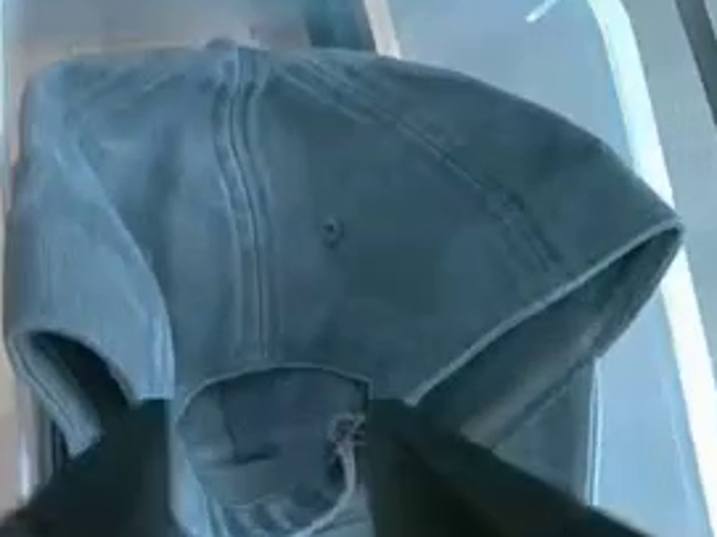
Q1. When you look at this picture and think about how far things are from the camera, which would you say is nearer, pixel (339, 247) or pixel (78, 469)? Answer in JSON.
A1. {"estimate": "pixel (78, 469)"}

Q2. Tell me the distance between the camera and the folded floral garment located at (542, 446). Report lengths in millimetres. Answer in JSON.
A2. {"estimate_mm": null}

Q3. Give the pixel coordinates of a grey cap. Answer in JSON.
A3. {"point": [345, 260]}

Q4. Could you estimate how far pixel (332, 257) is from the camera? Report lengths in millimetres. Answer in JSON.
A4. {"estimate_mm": 263}

